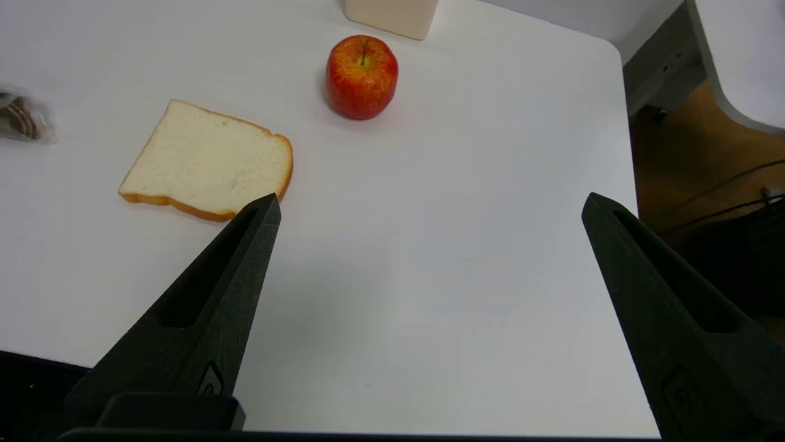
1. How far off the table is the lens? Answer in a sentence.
It's 0.362 m up.
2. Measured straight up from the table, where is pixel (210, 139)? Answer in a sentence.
It's 0.022 m up.
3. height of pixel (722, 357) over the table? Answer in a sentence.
Its height is 0.304 m.
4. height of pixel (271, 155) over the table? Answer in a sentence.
It's 0.021 m up.
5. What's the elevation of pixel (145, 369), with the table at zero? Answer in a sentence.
Its height is 0.289 m.
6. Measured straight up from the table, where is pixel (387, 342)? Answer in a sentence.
It's 0.000 m up.
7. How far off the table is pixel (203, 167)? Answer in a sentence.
It's 0.022 m up.
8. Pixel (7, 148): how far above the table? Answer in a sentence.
Its height is 0.000 m.
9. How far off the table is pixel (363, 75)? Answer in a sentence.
It's 0.065 m up.
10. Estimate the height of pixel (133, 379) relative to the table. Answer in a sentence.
Its height is 0.290 m.
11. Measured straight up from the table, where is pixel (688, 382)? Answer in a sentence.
Its height is 0.296 m.
